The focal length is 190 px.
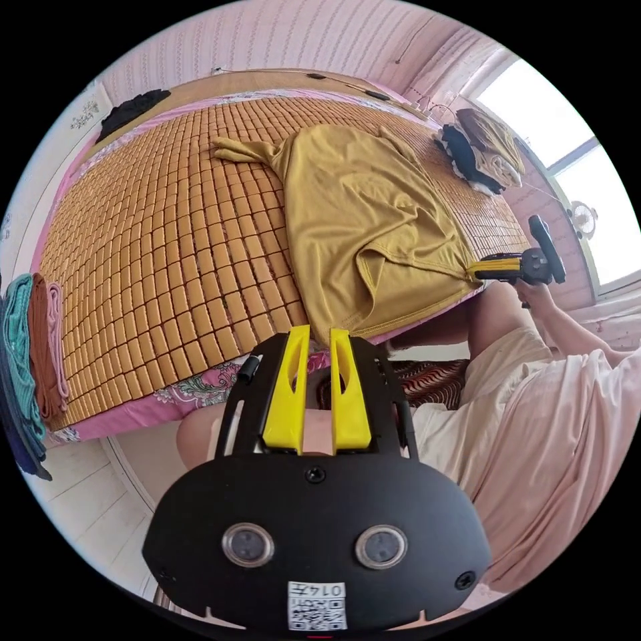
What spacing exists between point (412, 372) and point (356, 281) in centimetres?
32.1

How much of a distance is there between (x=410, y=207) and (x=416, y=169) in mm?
198

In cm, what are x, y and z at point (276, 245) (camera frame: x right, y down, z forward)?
(-6.6, -11.5, 24.6)

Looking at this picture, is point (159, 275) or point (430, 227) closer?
point (159, 275)

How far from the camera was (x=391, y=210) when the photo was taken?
31.1 centimetres

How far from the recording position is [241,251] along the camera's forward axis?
0.757 feet

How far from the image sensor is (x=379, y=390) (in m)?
0.079

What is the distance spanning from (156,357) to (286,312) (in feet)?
0.614

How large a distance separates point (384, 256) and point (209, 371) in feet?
0.998

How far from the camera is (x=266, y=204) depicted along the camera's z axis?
0.251 m

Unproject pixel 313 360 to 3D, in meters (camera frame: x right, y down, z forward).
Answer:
(-0.013, 0.046, 0.256)

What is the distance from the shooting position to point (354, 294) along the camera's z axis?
260 mm

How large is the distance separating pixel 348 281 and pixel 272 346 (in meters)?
0.189

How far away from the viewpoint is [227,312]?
216mm

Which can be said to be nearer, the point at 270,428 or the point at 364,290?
the point at 270,428

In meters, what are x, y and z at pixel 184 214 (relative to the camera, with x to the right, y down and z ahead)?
(-0.219, -0.179, 0.217)

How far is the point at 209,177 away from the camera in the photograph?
0.238 metres

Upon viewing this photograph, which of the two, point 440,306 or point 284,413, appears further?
point 440,306

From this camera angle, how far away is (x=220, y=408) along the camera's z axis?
0.214m

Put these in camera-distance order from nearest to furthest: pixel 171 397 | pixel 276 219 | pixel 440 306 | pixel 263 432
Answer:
pixel 263 432 → pixel 171 397 → pixel 276 219 → pixel 440 306

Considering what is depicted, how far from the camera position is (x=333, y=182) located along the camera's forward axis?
0.291 meters

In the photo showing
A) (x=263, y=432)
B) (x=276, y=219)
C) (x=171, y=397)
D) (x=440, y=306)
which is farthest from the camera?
(x=440, y=306)

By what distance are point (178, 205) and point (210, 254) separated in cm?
13.0
